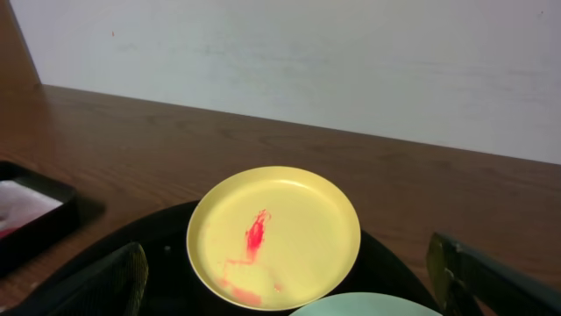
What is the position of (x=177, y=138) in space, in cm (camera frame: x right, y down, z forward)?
(-20.0, -3.7, 56.7)

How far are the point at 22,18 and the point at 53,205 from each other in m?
0.741

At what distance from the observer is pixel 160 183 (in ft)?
1.410

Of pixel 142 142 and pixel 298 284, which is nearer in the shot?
pixel 298 284

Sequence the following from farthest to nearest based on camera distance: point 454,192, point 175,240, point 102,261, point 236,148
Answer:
1. point 236,148
2. point 454,192
3. point 175,240
4. point 102,261

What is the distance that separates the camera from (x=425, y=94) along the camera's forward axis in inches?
20.84

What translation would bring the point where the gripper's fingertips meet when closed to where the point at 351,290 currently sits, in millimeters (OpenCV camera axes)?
(72, 93, 178)

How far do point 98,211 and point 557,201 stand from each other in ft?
2.120

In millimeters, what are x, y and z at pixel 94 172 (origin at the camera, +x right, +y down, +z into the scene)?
(-294, 25, 452)

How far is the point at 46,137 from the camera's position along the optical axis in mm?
559

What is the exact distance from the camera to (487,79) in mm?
489

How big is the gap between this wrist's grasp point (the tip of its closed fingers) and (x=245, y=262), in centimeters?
21.1

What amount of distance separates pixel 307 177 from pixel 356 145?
231 millimetres

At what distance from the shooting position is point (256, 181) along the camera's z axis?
0.365 metres

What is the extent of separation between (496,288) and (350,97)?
0.542 metres

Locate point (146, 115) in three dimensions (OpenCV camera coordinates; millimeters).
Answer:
(-308, -97, 666)

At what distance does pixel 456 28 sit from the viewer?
18.55 inches

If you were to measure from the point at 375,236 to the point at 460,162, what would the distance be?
279 millimetres

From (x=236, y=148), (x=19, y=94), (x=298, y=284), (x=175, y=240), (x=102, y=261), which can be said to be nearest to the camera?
(x=102, y=261)

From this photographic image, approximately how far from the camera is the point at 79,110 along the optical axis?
69.1 centimetres

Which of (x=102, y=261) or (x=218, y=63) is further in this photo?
(x=218, y=63)

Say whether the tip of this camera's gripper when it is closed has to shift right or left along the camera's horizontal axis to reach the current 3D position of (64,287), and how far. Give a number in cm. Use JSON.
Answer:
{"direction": "left", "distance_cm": 5.0}

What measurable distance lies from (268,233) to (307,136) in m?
0.303

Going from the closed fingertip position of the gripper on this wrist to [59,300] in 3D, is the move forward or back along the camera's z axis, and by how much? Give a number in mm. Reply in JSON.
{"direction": "back", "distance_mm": 34}

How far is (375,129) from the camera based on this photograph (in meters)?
0.589

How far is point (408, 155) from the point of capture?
525mm

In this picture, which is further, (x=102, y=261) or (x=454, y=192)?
(x=454, y=192)
